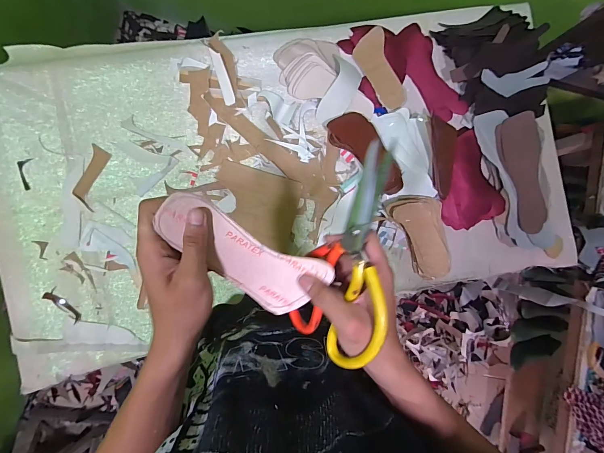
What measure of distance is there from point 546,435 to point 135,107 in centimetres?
179.8

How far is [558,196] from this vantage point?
722 mm

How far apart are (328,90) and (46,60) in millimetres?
569

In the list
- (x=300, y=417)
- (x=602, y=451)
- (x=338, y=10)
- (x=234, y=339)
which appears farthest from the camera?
(x=338, y=10)

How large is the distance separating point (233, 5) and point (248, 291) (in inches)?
52.67

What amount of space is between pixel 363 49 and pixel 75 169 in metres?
0.641

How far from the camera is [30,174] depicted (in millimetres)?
621

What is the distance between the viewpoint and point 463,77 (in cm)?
67.7

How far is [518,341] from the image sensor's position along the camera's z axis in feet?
4.151

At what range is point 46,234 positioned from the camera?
2.038 feet

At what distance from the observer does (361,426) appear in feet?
0.876

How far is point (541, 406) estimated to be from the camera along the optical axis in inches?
50.44

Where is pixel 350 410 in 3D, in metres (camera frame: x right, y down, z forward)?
(0.042, 0.160, 0.279)

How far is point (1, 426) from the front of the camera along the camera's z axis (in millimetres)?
1141

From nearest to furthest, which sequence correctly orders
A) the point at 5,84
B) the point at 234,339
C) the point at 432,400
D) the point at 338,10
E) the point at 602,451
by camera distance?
1. the point at 432,400
2. the point at 234,339
3. the point at 5,84
4. the point at 602,451
5. the point at 338,10

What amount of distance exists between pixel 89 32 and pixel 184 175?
99.1 centimetres

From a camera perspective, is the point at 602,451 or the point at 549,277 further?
the point at 549,277

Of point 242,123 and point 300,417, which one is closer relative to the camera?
point 300,417

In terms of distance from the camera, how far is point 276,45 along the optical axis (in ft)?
2.217

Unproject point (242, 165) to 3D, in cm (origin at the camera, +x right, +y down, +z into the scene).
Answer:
(-12.5, -12.8, 66.8)

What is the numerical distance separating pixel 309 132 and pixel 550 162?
550 mm

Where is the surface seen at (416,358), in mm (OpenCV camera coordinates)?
(524, 603, 1466)

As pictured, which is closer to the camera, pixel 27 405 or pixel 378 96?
pixel 378 96
